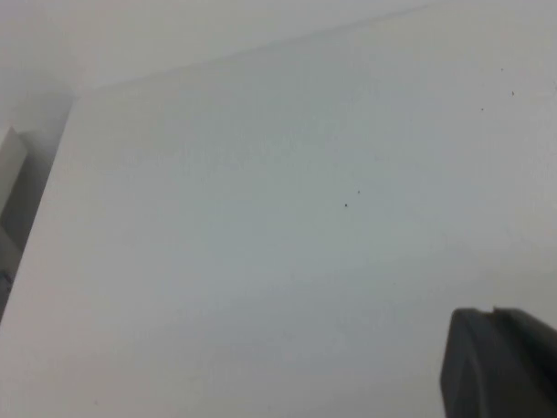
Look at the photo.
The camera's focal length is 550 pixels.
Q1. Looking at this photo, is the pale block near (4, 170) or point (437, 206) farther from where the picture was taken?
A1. the pale block near (4, 170)

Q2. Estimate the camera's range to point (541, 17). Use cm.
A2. about 46.5 cm

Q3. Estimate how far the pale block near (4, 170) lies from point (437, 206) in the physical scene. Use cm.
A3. about 36.5 cm

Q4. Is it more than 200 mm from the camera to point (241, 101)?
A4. yes

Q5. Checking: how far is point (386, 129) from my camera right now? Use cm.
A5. about 38.9 cm

